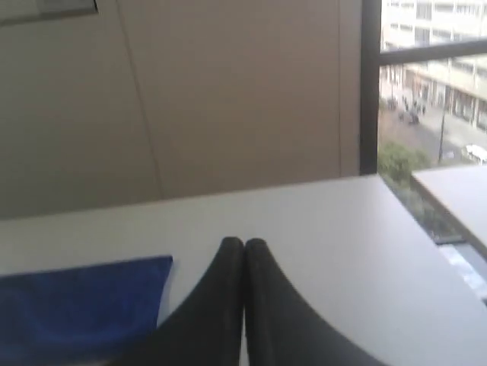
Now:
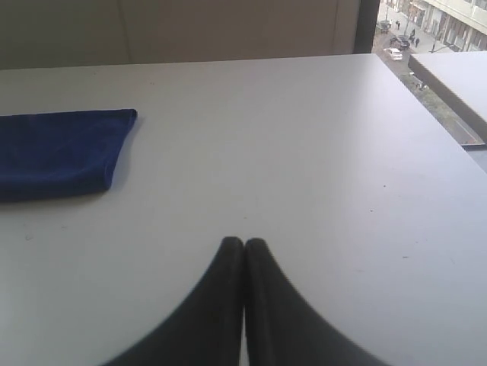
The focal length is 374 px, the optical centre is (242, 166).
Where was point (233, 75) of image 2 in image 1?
[253, 207]
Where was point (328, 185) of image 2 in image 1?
[348, 325]
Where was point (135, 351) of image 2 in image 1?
on the gripper
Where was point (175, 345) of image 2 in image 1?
on the gripper
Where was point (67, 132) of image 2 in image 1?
[115, 283]
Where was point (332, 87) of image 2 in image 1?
[342, 214]
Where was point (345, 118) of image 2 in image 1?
[357, 249]
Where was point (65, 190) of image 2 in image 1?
[117, 347]
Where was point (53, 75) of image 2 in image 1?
[98, 220]
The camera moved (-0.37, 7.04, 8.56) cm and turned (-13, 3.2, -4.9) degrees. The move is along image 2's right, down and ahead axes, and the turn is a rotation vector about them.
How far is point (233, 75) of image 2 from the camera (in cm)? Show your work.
In image 1: (253, 207)
Lens distortion: small
Without the rotation = (253, 207) rotated by (13, -3.2, 4.9) degrees = (232, 122)
Parallax in y = 122 - 75 = 47 px
Pixels from centre = 122 - 166 = -44 px
Depth = (focal length * move down - pixels from centre * move ahead) / parallax = (374 * 7.04 - (-44) * 8.56) / 47 = (2632.96 - (-376.64)) / 47 = 3009.6 / 47 = 64.0 cm
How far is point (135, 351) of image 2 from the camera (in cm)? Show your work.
In image 1: it moves with the camera, so can't triangulate
Estimated depth: about 6.2 cm
